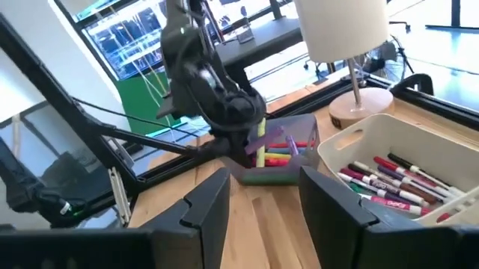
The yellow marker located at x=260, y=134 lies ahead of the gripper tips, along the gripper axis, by 37 cm.
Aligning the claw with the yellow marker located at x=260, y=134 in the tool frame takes 2 cm to the right and 12 cm down.
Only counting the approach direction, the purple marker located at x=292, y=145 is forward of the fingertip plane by 38 cm.
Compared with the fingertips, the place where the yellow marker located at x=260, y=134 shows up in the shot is higher.
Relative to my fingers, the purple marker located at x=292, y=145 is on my right.
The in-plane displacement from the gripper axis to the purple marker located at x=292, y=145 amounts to 9 cm to the right and 15 cm down.
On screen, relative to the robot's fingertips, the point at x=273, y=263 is lower.
